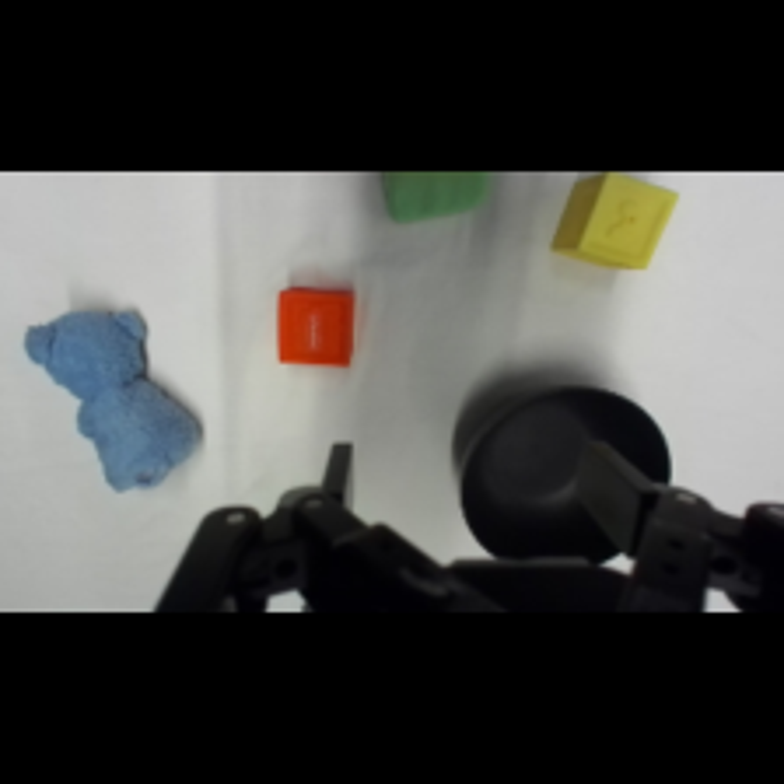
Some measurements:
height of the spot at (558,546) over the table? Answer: 4.6 centimeters.
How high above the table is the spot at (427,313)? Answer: 0.0 centimeters.
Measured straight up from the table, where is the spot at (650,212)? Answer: 4.6 centimeters.
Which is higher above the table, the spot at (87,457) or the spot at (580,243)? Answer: The spot at (580,243).
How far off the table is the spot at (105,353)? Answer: 4.0 centimeters.
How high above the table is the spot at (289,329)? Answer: 5.2 centimeters.
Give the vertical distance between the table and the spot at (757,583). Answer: 29.5 centimeters.
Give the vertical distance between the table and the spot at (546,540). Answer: 3.9 centimeters.
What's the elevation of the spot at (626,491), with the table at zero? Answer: 27.0 centimeters.
